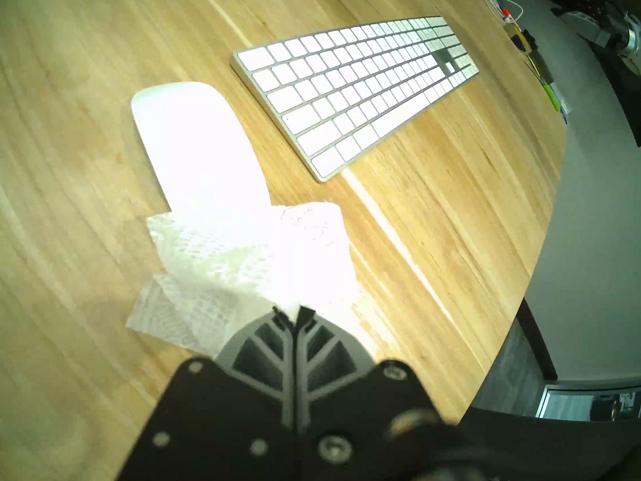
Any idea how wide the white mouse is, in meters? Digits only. 0.057
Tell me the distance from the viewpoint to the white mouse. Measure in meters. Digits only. 0.156
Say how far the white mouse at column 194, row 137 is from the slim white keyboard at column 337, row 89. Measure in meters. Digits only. 0.135
